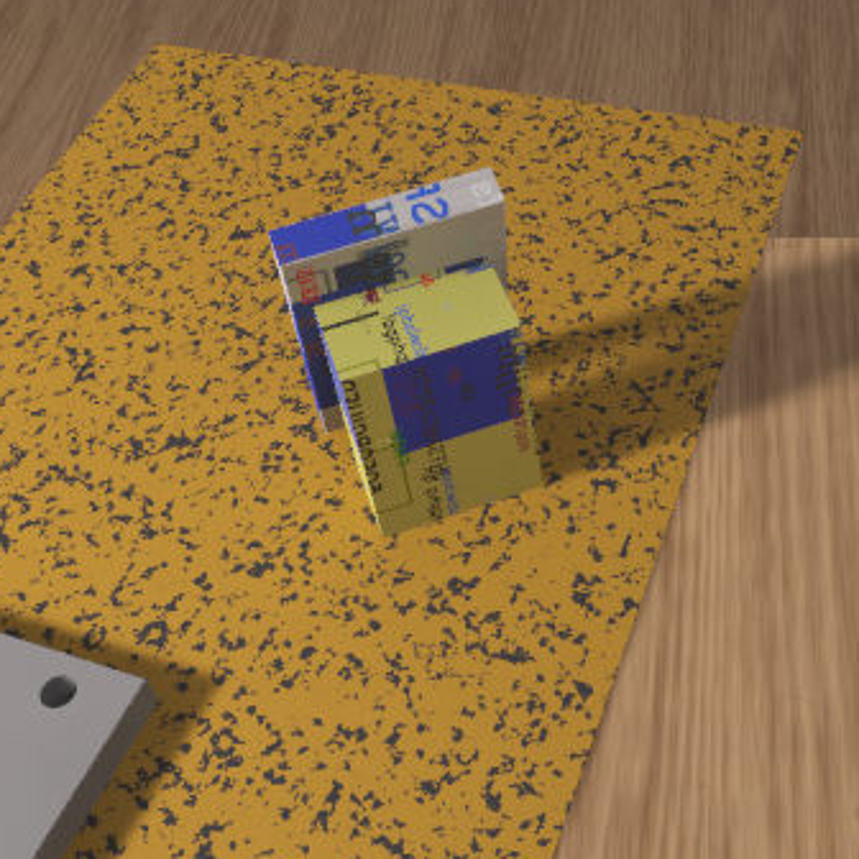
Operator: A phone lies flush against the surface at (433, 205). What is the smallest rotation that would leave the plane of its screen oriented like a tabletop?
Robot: 15°.
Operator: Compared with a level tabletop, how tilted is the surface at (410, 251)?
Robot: 76°.
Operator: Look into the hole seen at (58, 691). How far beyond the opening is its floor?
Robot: 11 millimeters.
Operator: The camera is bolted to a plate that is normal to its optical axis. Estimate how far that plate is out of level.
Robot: 42°.
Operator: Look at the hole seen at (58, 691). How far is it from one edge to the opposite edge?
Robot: 13 millimeters.
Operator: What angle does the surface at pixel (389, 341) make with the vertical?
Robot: 90°.
